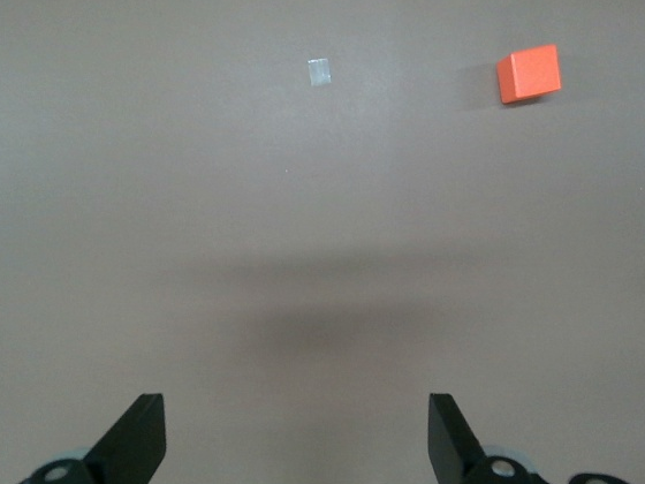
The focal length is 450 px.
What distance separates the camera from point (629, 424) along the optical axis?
598mm

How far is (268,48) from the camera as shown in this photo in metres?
0.53

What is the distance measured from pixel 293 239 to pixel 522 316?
1.030ft

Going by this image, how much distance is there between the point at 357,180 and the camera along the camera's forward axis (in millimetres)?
556

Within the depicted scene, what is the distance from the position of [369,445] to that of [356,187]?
0.36 meters

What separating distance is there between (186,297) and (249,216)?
0.460 ft

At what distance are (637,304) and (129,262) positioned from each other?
0.66 meters

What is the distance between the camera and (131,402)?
0.62 m

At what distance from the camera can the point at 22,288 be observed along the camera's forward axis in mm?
601

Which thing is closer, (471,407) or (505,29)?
(505,29)

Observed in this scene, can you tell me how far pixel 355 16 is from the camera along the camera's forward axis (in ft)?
1.71

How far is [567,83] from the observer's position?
20.64 inches

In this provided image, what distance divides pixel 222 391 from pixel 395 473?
267mm

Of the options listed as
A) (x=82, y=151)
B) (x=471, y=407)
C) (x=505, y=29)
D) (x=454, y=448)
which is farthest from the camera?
(x=471, y=407)

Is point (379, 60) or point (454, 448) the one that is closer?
point (454, 448)

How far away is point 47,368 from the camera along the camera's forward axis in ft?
2.04

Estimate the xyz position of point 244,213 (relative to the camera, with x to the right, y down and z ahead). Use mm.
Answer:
(-99, -36, 570)

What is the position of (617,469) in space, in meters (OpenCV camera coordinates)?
(0.406, 0.313, 0.611)

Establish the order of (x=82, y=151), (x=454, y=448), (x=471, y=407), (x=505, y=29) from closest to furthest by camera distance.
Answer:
(x=454, y=448) < (x=505, y=29) < (x=82, y=151) < (x=471, y=407)

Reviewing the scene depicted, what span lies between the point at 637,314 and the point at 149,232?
2.105 ft

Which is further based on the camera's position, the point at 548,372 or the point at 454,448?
the point at 548,372

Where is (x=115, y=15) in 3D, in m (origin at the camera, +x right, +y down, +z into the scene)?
(-0.250, -0.274, 0.533)

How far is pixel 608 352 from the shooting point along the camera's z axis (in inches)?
22.89
